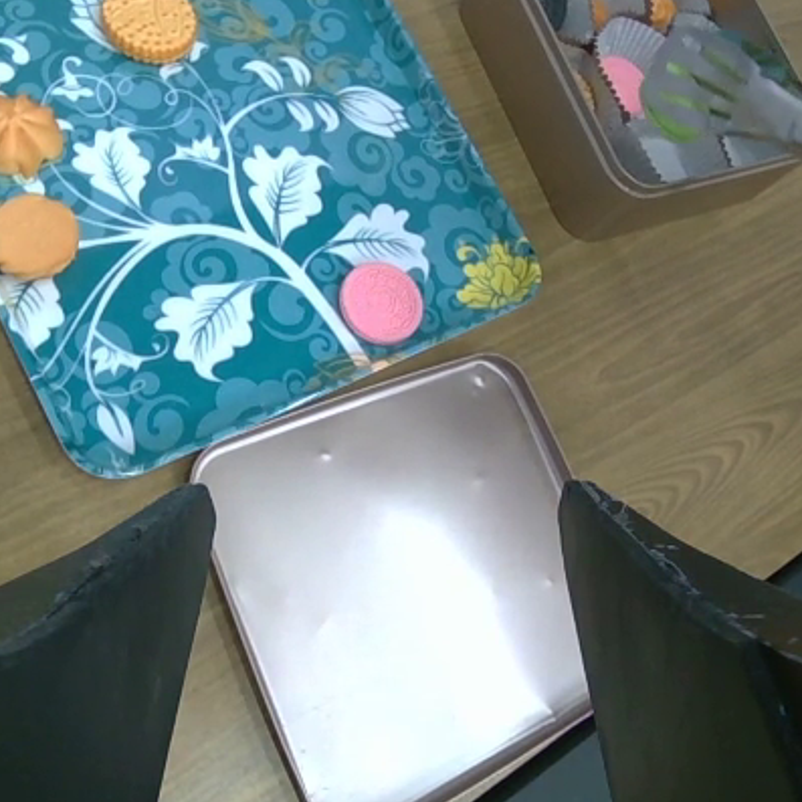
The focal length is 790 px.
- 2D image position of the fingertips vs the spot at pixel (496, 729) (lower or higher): Higher.
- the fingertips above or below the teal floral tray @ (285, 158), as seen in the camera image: Below.
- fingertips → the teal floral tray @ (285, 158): 30.5 centimeters.
